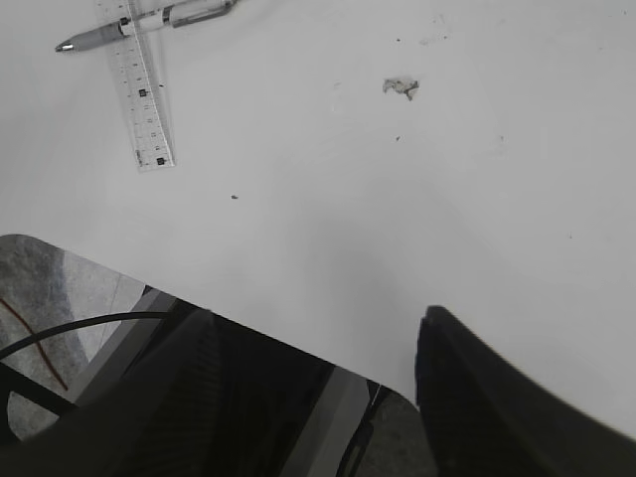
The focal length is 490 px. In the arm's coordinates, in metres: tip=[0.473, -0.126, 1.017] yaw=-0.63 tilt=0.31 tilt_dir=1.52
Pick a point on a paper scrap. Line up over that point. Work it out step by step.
Paper scrap: pixel (399, 86)
Where the gripper would land: (365, 201)
Error right in the picture ~ 0.023 m
Error up in the picture ~ 0.079 m
Picture right, in the arm's axes = (cos(yaw), sin(yaw)) = (cos(-0.63), sin(-0.63)) = (0.808, -0.589)
Picture up, in the arm's axes = (-sin(yaw), cos(yaw)) = (0.589, 0.808)
Move = error right * picture right + error up * picture up = 0.023 * (0.808, -0.589) + 0.079 * (0.589, 0.808) = (0.065, 0.050) m
Goal = tip + move = (0.473, -0.126) + (0.065, 0.050) = (0.538, -0.076) m
Length of the move = sqrt(0.065**2 + 0.050**2) = 0.082 m
Lined up already (within 0.02 m)? 0.082 >= 0.02, so no
